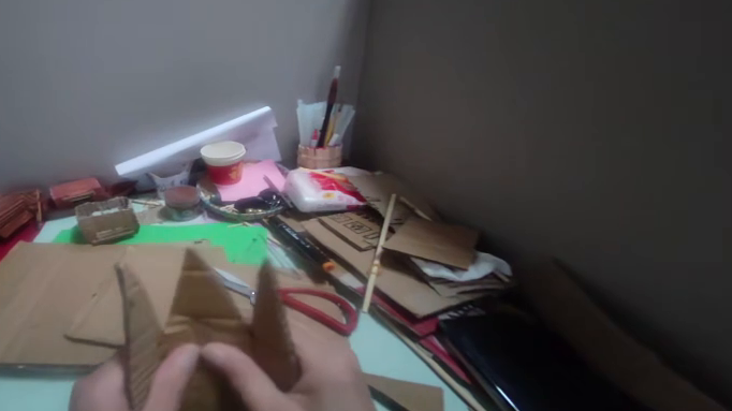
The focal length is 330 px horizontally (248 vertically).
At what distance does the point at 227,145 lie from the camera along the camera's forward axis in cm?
51.3

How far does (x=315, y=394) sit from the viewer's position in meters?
0.190

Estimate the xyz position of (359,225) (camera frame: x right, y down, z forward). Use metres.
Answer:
(-0.011, 0.035, 0.494)

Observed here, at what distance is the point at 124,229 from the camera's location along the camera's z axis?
1.382ft

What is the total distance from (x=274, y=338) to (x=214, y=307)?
0.130 feet

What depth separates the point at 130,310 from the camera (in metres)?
0.153

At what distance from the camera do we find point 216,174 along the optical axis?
527 millimetres

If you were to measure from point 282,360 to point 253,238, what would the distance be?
0.303 metres

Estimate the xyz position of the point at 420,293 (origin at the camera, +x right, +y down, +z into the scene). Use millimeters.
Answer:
(43, 112, 408)

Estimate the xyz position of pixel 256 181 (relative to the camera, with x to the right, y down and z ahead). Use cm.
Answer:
(-17.5, -5.1, 57.6)

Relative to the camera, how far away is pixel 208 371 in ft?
0.661

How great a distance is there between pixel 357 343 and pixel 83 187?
48.9 centimetres

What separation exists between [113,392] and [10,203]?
1.495ft

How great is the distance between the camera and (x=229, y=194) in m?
0.531

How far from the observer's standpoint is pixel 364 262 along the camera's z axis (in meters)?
0.434

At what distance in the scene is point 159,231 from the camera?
45.3cm

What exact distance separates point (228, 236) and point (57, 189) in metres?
0.320
